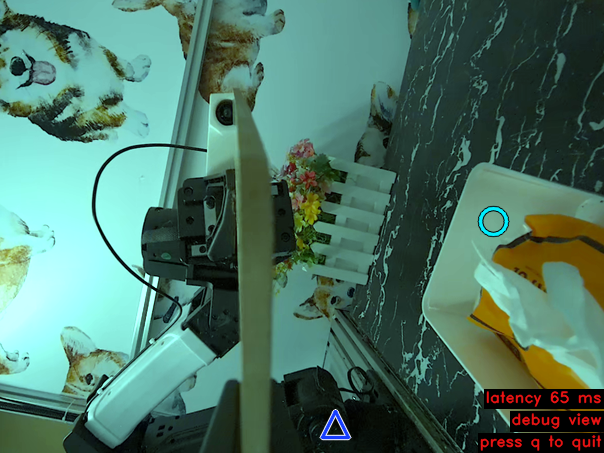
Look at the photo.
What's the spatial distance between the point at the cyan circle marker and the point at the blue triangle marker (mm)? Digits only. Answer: 293
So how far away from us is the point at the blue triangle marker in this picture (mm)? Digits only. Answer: 448
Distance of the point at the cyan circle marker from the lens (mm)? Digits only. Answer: 305
